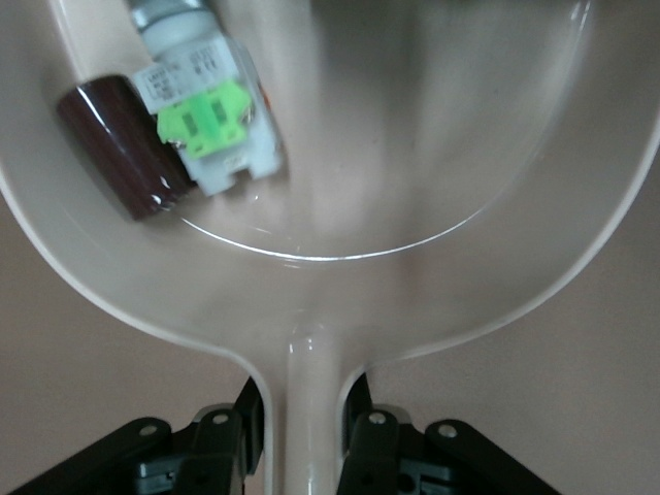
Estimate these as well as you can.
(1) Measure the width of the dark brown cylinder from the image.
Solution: 2.8cm
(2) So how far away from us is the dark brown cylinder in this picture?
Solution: 15.7cm
